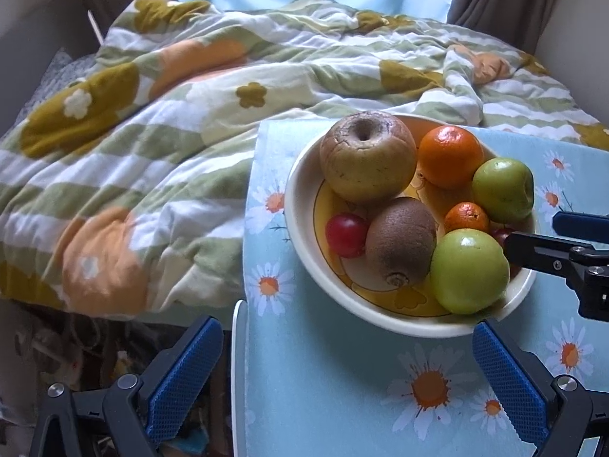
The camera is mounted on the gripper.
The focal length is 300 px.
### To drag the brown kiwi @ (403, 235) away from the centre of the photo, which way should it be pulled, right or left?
right

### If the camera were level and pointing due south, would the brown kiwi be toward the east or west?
west

